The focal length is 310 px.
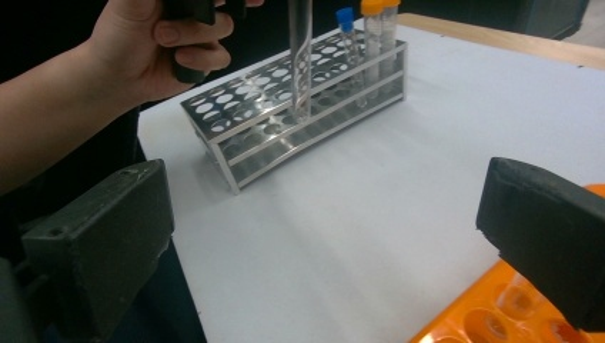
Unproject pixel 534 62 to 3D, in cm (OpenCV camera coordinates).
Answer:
(30.1, -14.1, 39.9)

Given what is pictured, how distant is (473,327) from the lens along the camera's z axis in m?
0.150

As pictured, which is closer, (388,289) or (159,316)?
(388,289)

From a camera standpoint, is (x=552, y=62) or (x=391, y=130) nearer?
(x=391, y=130)

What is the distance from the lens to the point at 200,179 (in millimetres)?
357

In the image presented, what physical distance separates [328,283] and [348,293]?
0.017 metres

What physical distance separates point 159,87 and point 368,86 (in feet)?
0.714

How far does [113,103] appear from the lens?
27.6 centimetres

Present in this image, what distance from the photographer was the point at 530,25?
1.370 meters

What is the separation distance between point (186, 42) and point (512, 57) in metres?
0.420

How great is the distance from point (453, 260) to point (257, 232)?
0.162 m

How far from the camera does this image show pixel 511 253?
78 millimetres

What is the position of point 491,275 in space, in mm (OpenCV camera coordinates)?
(102, 56, 166)

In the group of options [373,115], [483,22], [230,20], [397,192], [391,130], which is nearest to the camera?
[230,20]

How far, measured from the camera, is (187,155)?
0.398 m

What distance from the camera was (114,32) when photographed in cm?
21.8

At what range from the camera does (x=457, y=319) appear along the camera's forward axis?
15.3 cm

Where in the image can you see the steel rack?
[286, 107]
